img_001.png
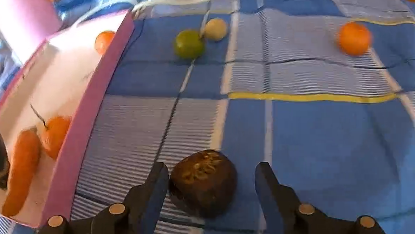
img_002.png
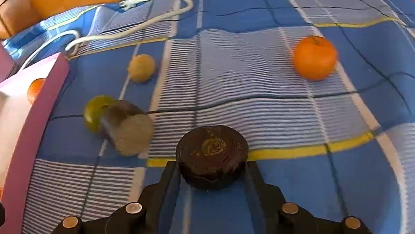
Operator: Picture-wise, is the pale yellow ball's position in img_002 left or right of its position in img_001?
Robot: left
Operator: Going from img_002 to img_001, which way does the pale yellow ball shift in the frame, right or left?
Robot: right
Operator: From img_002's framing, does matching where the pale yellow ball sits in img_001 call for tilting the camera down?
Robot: yes
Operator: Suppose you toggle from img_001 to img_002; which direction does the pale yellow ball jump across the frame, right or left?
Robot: left
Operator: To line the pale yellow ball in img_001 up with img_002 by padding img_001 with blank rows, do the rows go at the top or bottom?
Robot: top
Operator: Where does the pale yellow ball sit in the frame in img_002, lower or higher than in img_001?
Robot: lower
